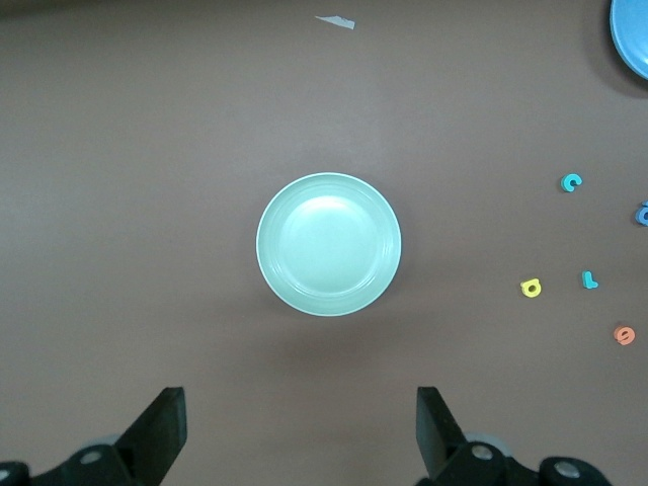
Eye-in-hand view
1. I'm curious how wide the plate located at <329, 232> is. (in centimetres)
19.6
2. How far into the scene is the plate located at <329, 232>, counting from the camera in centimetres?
55.0
